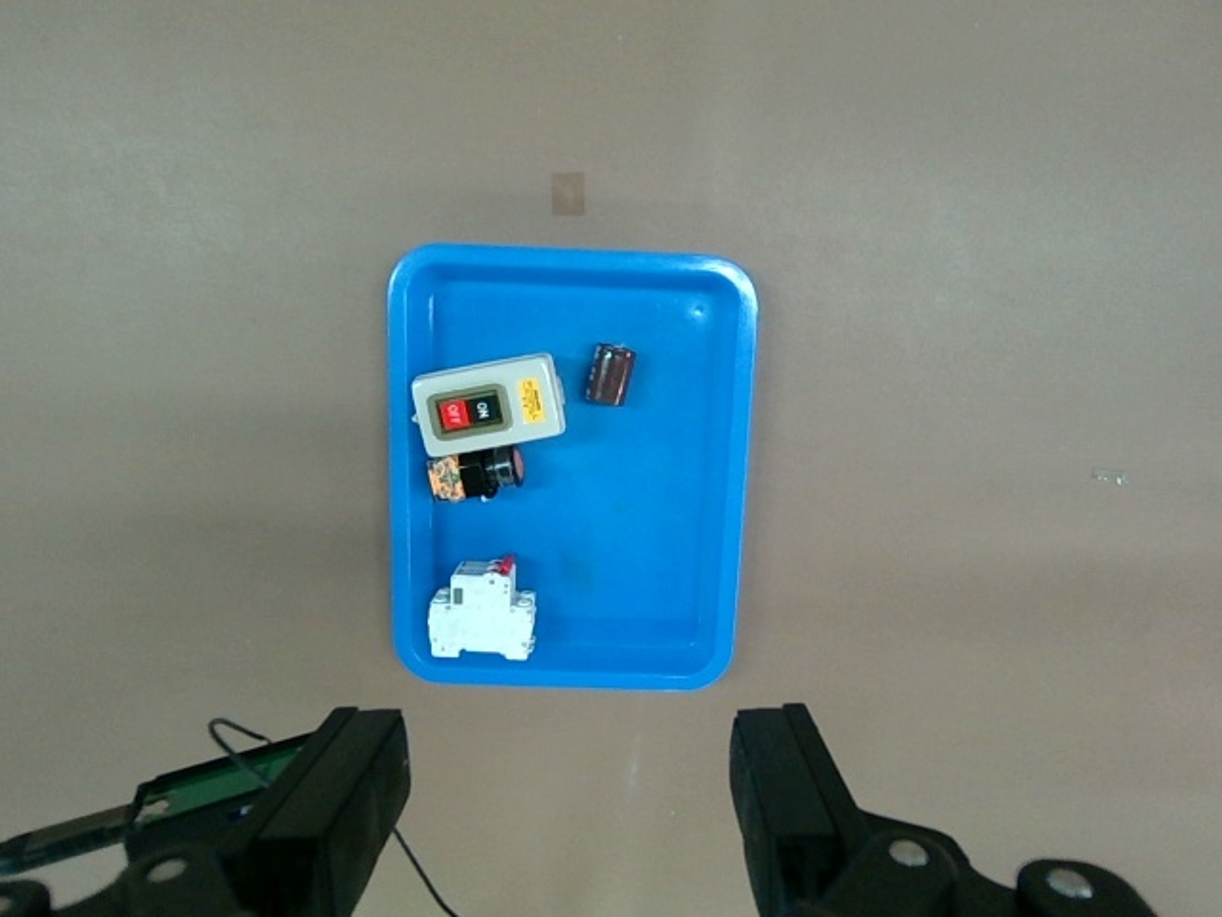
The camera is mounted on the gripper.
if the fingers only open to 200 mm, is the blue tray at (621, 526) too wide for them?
yes

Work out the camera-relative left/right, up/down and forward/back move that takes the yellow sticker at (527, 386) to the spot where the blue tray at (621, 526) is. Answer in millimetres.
65 mm right, then 102 mm down, then 74 mm forward

